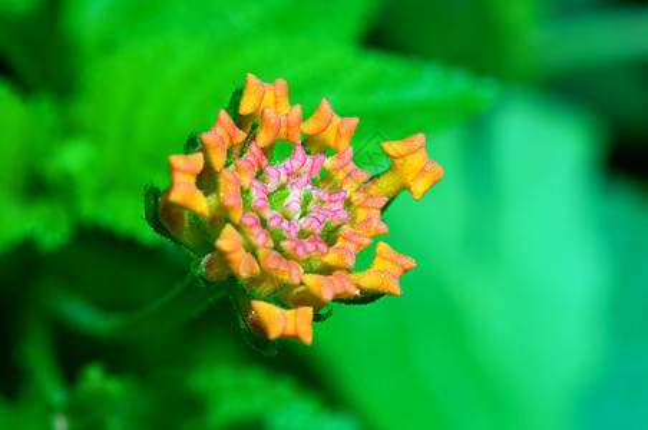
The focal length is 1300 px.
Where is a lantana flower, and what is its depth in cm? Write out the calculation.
Location: (290, 209)
Edge pixels: (169, 161), (413, 261)
Size in the image = √((413 − 169)² + (261 − 161)²) = 264 px
Real size ≈ 2.1 cm
Depth = focal length × real size ÷ size in the image = 1300 × 2.1 ÷ 264 = 10.3 cm
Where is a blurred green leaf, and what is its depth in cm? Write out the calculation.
Location: (205, 89)
Edge pixels: (79, 132), (489, 83)
Size in the image = √((489 − 79)² + (132 − 83)²) = 413 px
Real size ≈ 4.8 cm
Depth = focal length × real size ÷ size in the image = 1300 × 4.8 ÷ 413 = 15.1 cm
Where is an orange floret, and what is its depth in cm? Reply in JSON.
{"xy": [406, 169], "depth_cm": 11.2}
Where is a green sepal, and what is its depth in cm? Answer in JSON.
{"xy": [155, 220], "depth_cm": 10.5}
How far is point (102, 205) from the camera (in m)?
0.152
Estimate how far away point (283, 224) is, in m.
0.106
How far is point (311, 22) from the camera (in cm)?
17.4
